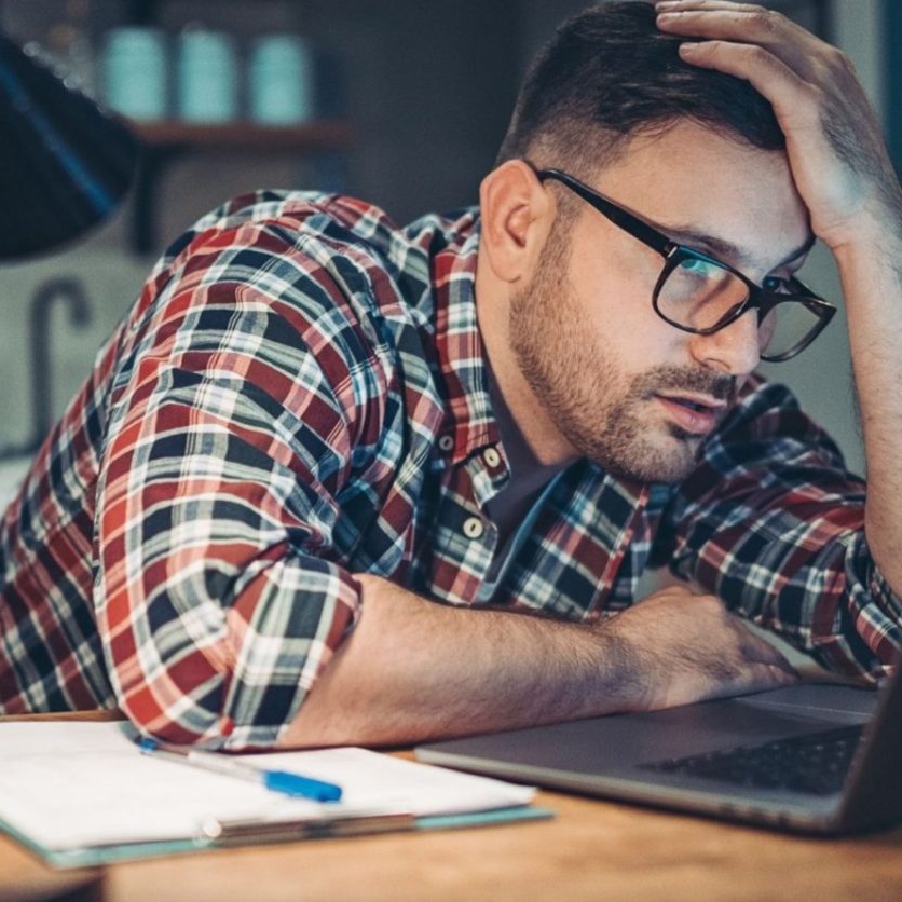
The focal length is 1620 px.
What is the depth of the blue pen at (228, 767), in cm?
92.2
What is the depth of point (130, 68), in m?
3.65
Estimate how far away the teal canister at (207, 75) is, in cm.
369.7
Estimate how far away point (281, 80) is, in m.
3.75
